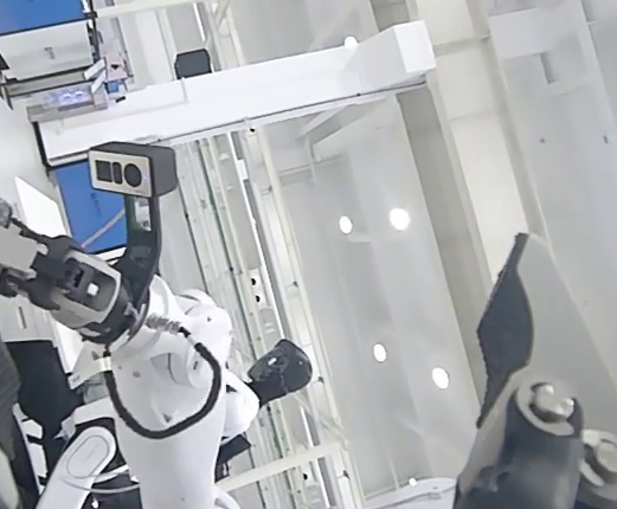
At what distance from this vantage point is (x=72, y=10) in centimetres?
495.4

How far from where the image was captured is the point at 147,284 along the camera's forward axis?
446 mm

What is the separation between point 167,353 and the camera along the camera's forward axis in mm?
455

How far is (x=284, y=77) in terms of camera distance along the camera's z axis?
641.4 centimetres

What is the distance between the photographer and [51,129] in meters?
6.572

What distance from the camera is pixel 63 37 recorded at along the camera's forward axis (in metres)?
5.463

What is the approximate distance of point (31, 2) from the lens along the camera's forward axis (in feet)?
14.982
